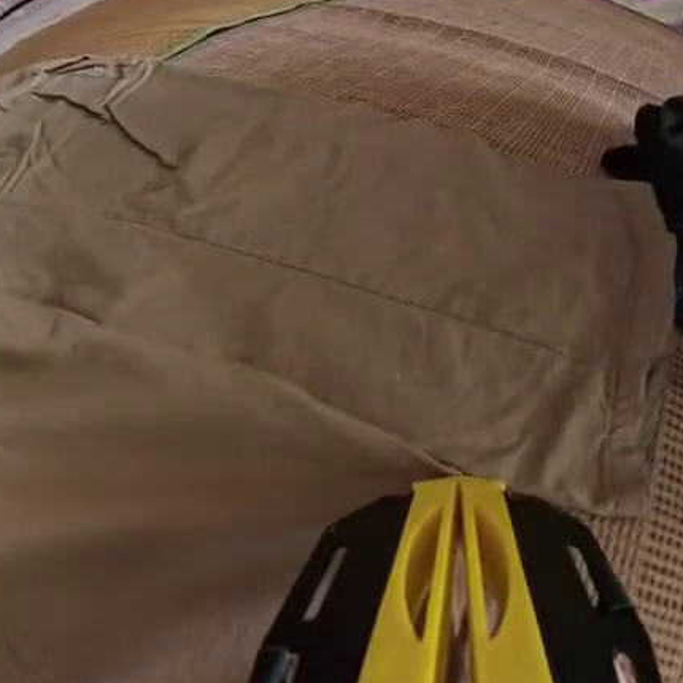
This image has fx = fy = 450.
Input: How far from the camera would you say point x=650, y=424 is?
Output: about 10.4 inches
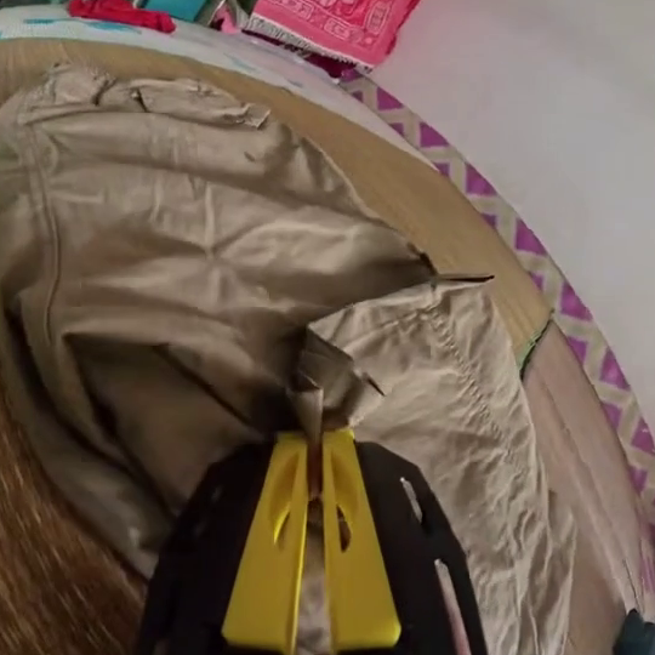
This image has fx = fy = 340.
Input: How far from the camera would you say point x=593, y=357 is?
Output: about 76.6 inches
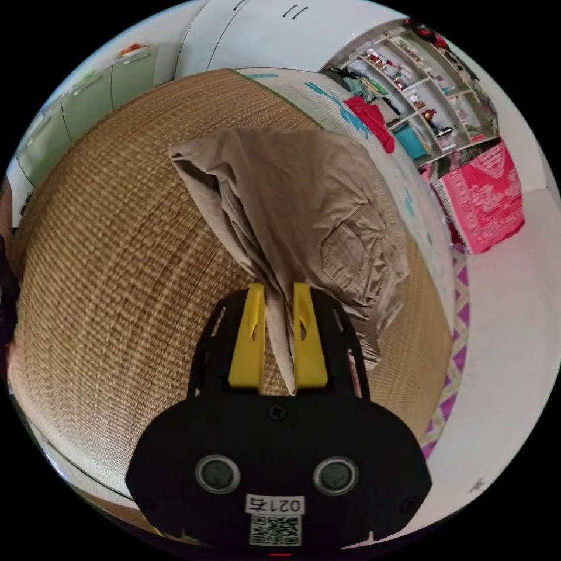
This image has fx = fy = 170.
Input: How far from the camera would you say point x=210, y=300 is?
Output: about 9.2 inches
